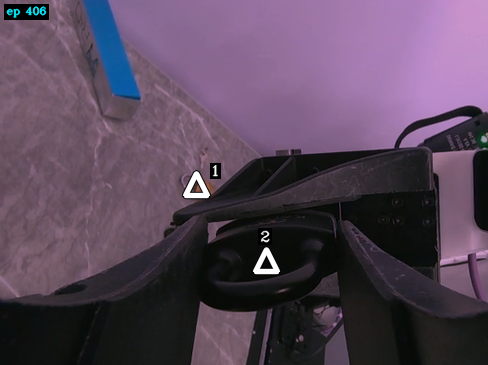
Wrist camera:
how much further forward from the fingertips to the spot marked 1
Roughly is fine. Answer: 28 cm
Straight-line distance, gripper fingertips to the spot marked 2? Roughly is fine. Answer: 2 cm
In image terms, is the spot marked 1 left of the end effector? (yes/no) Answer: yes
